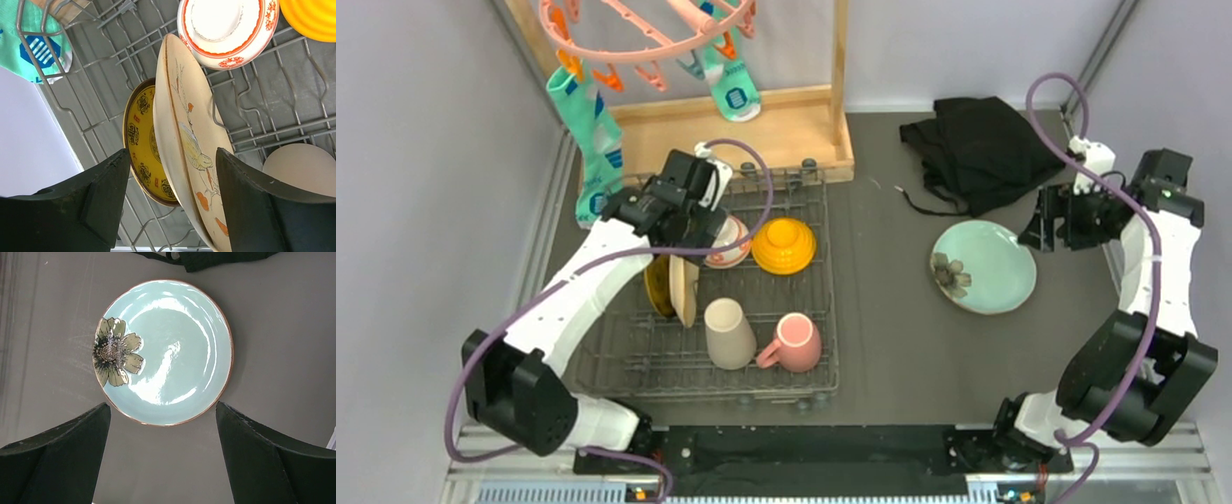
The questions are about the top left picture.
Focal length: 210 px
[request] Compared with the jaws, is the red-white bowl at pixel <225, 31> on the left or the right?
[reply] Right.
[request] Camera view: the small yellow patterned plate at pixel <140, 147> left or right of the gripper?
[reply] Left.
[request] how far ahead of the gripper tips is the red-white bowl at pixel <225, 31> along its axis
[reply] 11.1 cm.
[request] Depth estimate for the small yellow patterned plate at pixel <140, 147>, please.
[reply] 21.2 cm.
